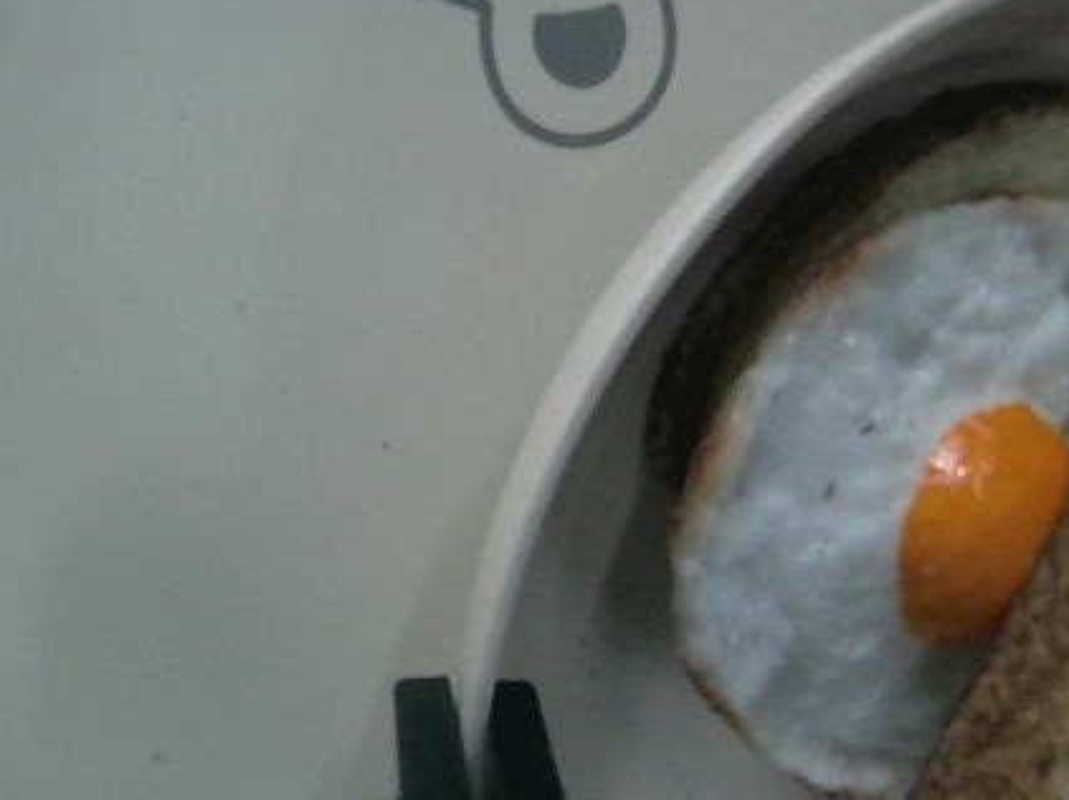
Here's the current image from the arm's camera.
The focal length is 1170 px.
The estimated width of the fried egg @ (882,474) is 4.4 centimetres.
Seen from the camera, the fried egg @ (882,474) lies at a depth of 15.2 centimetres.
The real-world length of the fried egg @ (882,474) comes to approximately 7.9 centimetres.
